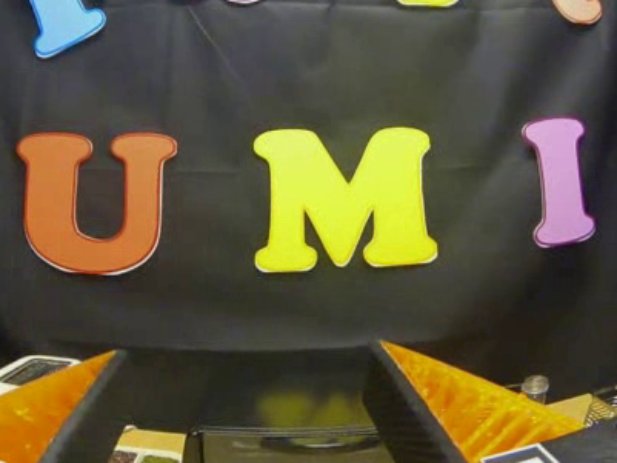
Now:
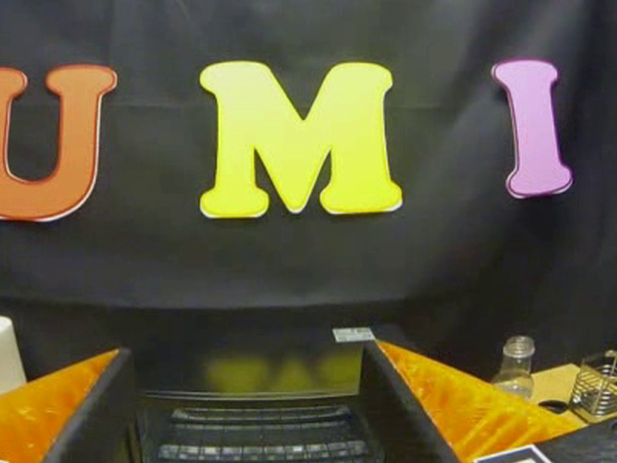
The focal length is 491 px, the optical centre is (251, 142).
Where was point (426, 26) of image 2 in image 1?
[462, 89]
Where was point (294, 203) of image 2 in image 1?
[340, 258]
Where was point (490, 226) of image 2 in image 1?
[518, 273]
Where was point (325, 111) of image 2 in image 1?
[368, 174]
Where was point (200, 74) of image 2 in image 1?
[254, 141]
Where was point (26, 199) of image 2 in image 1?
[95, 255]
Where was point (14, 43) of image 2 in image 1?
[77, 109]
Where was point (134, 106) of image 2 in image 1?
[193, 172]
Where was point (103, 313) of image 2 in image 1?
[166, 355]
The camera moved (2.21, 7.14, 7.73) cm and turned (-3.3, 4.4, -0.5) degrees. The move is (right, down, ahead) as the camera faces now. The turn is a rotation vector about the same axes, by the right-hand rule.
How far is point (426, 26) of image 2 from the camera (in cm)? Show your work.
In image 1: (462, 89)
Lens distortion: too large to triangulate
Depth ≈ 82.7 cm
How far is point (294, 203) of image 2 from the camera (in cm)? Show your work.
In image 1: (340, 258)
Lens distortion: too large to triangulate
Depth ≈ 74.5 cm
